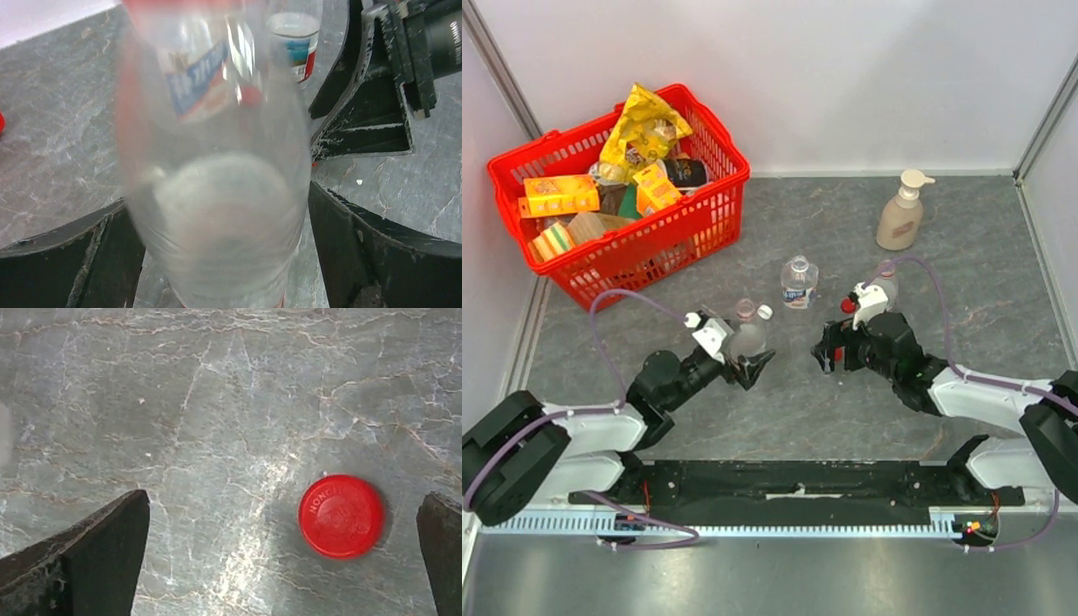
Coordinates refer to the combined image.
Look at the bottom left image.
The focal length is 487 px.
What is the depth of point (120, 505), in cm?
13.3
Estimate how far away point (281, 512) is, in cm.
19.8
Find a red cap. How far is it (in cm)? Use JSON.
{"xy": [341, 517], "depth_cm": 17.9}
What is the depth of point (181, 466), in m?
0.21
